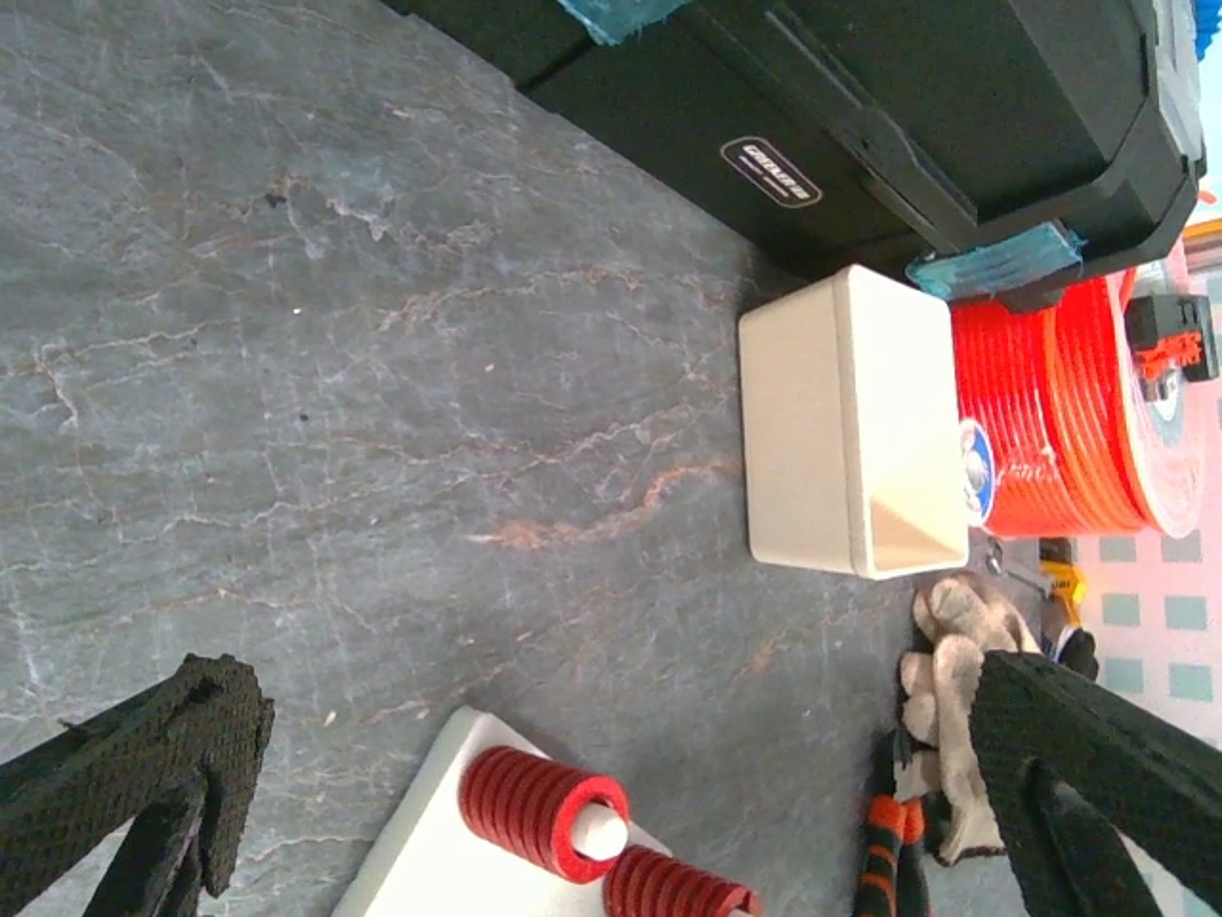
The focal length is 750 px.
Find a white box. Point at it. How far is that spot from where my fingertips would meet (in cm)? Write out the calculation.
Where the fingertips would meet: pixel (627, 728), depth ≈ 9.5 cm
White box: pixel (850, 421), depth ≈ 34.2 cm
Ahead = object depth - fingertip depth = 34.2 - 9.5 = 24.7 cm
Right of the fingertips ≈ 10.4 cm
Down from the fingertips ≈ -5.4 cm
Distance = sqrt(ahead^2 + right^2 + down^2) = sqrt(24.7^2 + 10.4^2 + (-5.4)^2) = 27.3 cm
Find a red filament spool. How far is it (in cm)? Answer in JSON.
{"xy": [1051, 421], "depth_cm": 49.6}
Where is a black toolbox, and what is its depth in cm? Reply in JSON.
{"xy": [917, 115], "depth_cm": 29.7}
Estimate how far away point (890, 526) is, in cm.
39.2
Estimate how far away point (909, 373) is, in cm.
39.2
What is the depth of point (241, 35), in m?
0.24
